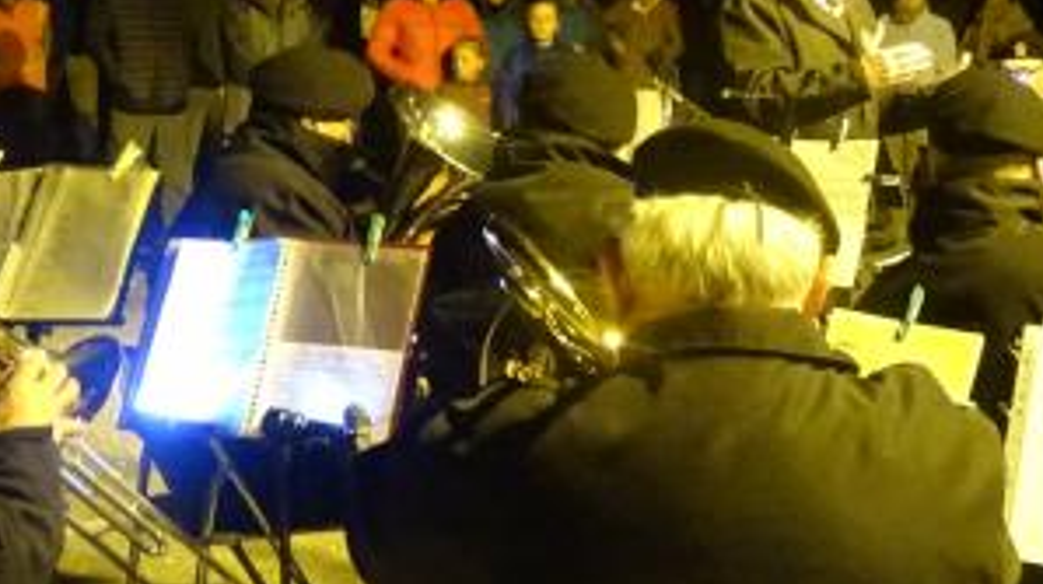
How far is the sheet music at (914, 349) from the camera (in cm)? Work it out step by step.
Opposite edges: (825, 335), (978, 370)
Real size ~ 30.9 cm
Size in pixels = sqrt((978 - 825)**2 + (370 - 335)**2) = 157 px
Focal length ~ 1890 px
Distance from the camera = focal length * real size / size in pixels = 1890 * 30.9 / 157 = 372.0 cm
